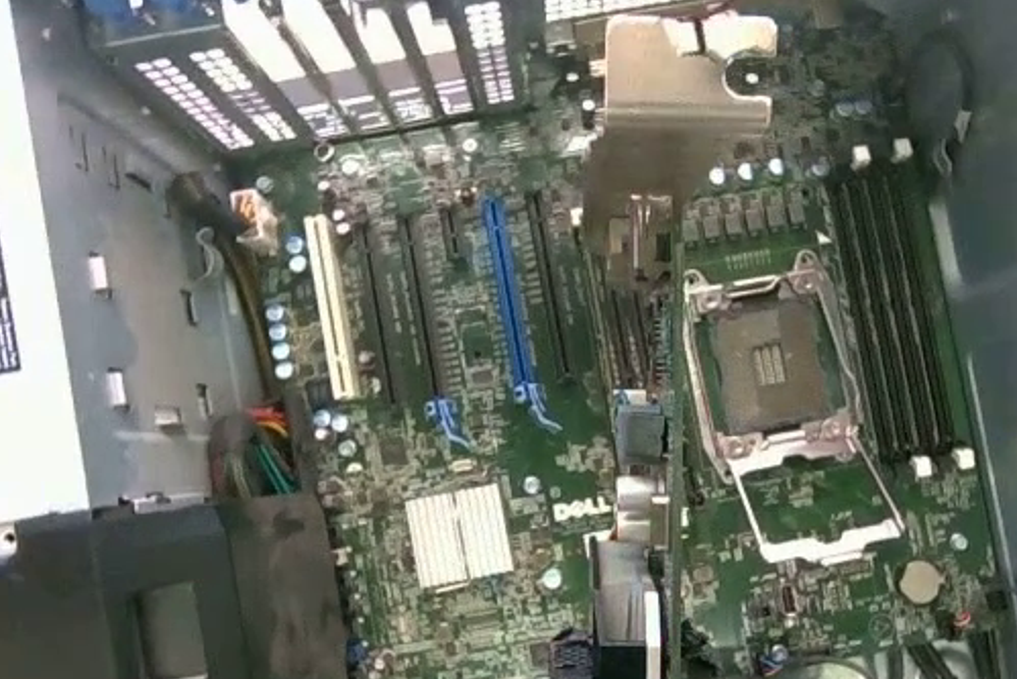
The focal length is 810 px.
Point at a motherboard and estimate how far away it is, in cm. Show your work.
Position in the image: (461, 353)
Edges: (296, 442), (942, 302)
Apparent size = √((942 − 296)² + (442 − 302)²) = 661 px
Actual size ≈ 31.0 cm
Depth = focal length × actual size / apparent size = 810 × 31.0 / 661 = 38.0 cm
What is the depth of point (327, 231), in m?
0.368
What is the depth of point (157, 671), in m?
0.243
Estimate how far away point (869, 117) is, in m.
0.388
